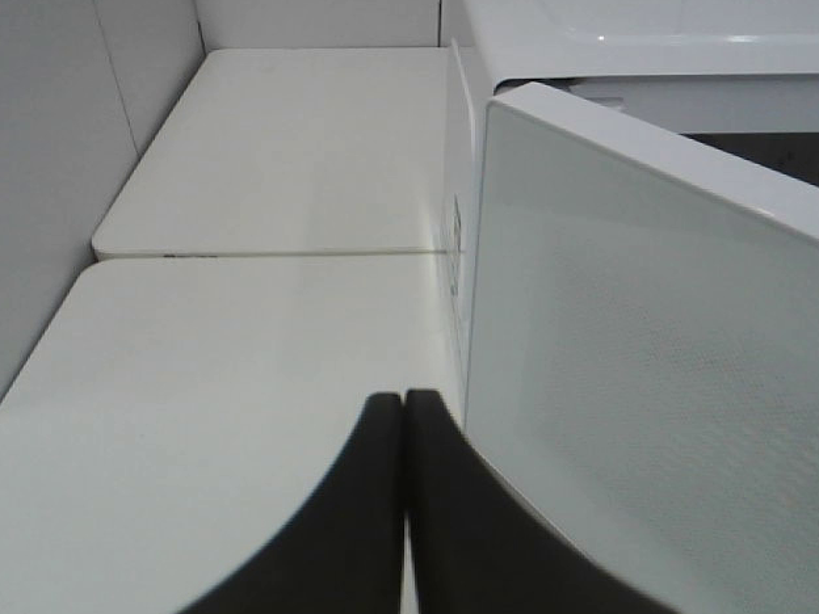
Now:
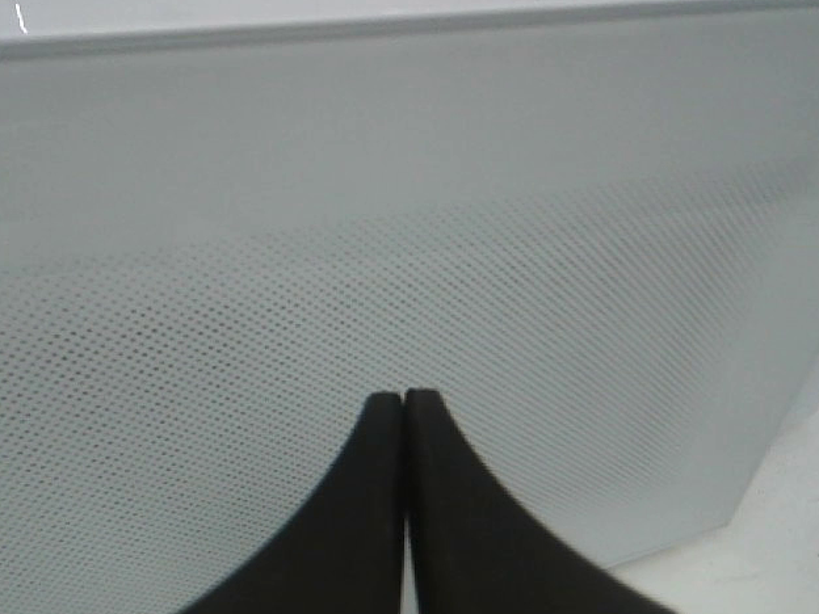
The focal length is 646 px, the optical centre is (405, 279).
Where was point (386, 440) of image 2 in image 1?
on the gripper
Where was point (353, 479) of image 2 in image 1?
on the gripper
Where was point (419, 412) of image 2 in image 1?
on the gripper
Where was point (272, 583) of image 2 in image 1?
on the gripper
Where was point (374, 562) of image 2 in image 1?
on the gripper
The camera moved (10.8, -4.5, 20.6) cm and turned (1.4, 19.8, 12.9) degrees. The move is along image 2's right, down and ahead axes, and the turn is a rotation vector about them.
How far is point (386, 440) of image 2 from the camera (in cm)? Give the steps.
Same point in image 1: it moves with the camera, so can't triangulate
Estimated depth ≈ 9.7 cm
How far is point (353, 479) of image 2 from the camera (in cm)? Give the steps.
Same point in image 1: it moves with the camera, so can't triangulate
Estimated depth ≈ 8.7 cm
